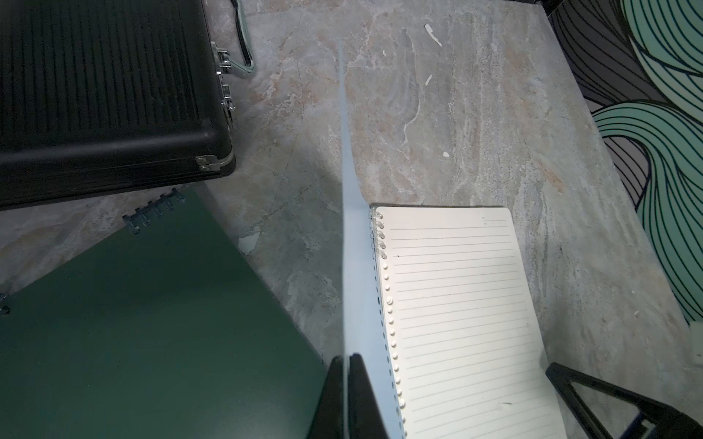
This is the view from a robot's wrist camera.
Question: Reading across the image the way English is read, which one comes later, the beige notebook at pixel column 472, row 386 or the dark green notebook at pixel column 152, row 343?
Answer: The beige notebook.

Question: To touch the dark green notebook at pixel column 152, row 343 and then the beige notebook at pixel column 472, row 386, should the gripper travel to the left or right?
Answer: Right.

Question: From which side should air be blown at the black case at pixel column 115, row 102 to move it away from the photo's middle, right or left?
Answer: Right.

